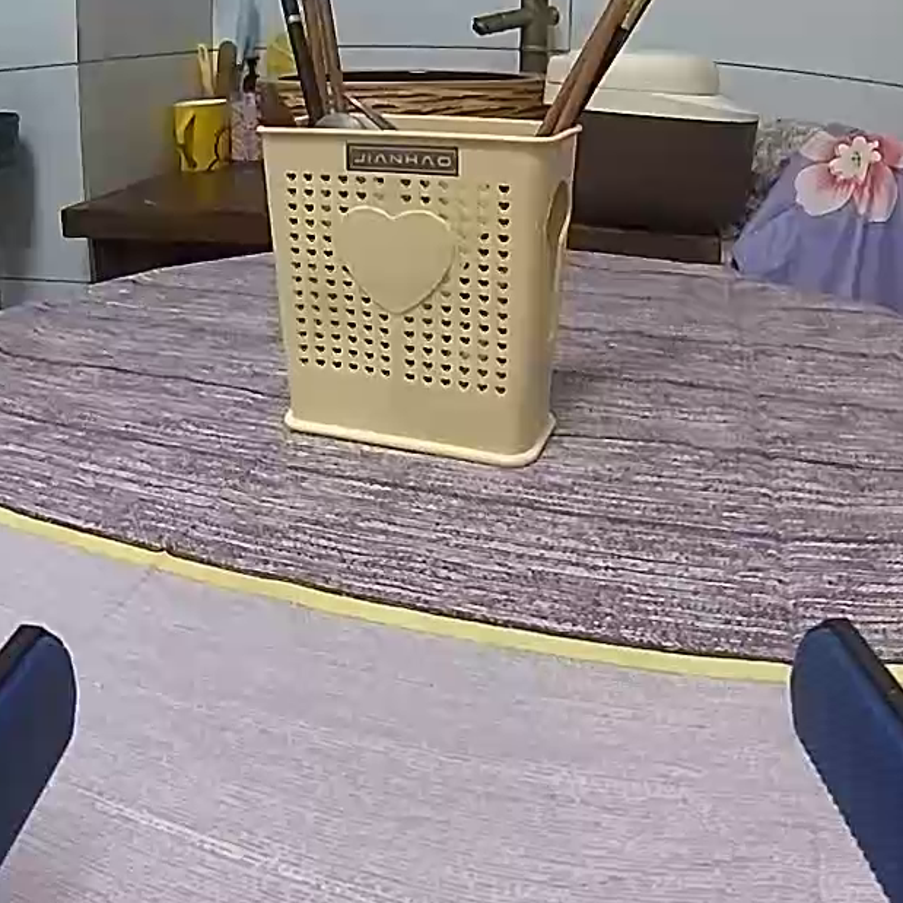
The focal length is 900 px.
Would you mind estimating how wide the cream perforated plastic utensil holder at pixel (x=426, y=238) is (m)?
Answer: 0.134 metres.
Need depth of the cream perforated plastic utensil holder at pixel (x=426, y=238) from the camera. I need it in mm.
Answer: 392 millimetres.
